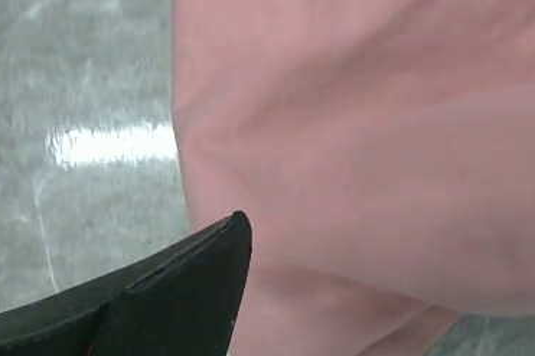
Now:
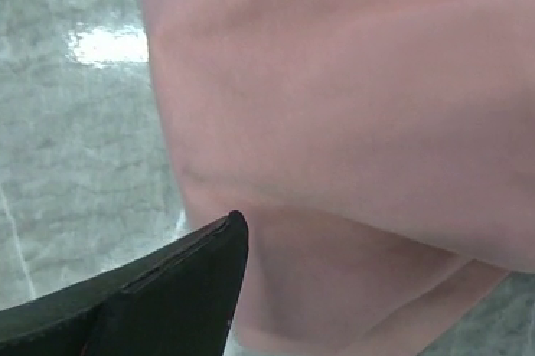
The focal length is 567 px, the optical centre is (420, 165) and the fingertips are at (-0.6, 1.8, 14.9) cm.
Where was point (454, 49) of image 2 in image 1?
[405, 147]
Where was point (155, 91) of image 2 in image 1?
[182, 182]
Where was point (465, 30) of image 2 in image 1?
[412, 134]
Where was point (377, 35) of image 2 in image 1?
[348, 138]
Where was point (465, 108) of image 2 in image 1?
[413, 190]
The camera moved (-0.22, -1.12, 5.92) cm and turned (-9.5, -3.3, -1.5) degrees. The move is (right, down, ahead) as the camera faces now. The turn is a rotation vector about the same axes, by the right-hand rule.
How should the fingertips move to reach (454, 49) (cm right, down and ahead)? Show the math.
Match in image 1: (405, 147)
Lens distortion: small, but the parallax is too slight for a reliable depth
Depth ≈ 17.0 cm
Right of the camera = (x − centre x) × depth ÷ focal length = (454 − 420) × 17.0 ÷ 567 = 1.0 cm
Down from the camera = (y − centre y) × depth ÷ focal length = (49 − 165) × 17.0 ÷ 567 = -3.5 cm
Offset = (right, down, depth) − fingertips = (1.0, -3.5, 17.0) − (-0.6, 1.8, 14.9) = (1.6, -5.3, 2.1) cm
Between the fingers? no
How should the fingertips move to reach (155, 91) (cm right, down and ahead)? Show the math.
Match in image 1: (182, 182)
Lens distortion: small
Without the rotation = (182, 182) rotated by (9.5, 3.3, 1.5) degrees = (218, 82)
Shift in x = 218 − 155 = 63 px
Pixels from centre = 218 − 420 = -202 px
Depth = (focal length × move right − pixels from centre × move ahead) ÷ shift = (567 × (-0.22) − (-202) × 5.92) ÷ 63 = (-124.74 − (-1195.84)) ÷ 63 = 1071.1 ÷ 63 = 17.0 cm
Right of the camera = (x − centre x) × depth ÷ focal length = (155 − 420) × 17.0 ÷ 567 = -7.9 cm
Down from the camera = (y − centre y) × depth ÷ focal length = (91 − 165) × 17.0 ÷ 567 = -2.2 cm
Offset = (right, down, depth) − fingertips = (-7.9, -2.2, 17.0) − (-0.6, 1.8, 14.9) = (-7.3, -4.0, 2.1) cm
Between the fingers? no
